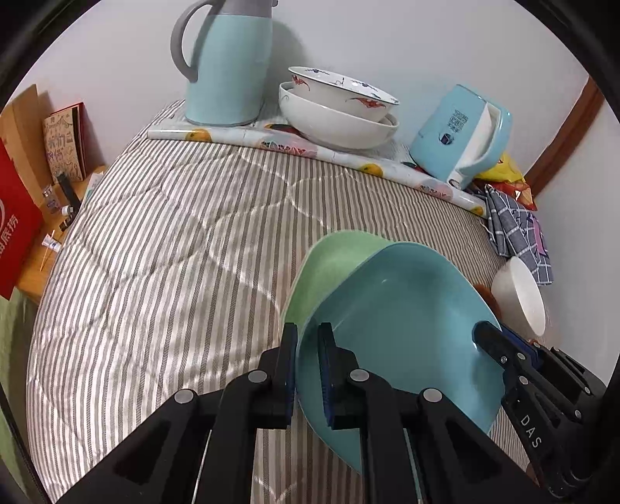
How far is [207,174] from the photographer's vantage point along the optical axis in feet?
0.804

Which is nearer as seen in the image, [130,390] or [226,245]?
[130,390]

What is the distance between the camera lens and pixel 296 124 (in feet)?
0.931

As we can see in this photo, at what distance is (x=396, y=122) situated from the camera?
308mm

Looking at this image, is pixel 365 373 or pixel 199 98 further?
pixel 199 98

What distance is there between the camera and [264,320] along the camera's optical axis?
7.19 inches

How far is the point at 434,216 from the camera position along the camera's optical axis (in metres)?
0.325

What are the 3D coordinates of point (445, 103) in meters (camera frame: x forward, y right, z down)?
(0.299, 0.253, -0.303)

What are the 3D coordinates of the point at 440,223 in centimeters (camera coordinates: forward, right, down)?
(32.1, 20.7, -7.1)

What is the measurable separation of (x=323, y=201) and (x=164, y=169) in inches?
7.90

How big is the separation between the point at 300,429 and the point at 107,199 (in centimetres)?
30.0

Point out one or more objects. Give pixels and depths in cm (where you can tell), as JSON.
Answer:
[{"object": "green plate", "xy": [333, 264]}, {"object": "blue plate", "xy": [403, 330], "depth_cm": 15.0}]

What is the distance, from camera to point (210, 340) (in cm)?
16.3

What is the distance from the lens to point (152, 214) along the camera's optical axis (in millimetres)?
201

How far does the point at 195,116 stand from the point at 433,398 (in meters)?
0.406

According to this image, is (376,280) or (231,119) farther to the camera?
(231,119)

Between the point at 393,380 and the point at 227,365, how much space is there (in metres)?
0.116

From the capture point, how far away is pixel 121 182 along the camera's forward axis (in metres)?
0.208
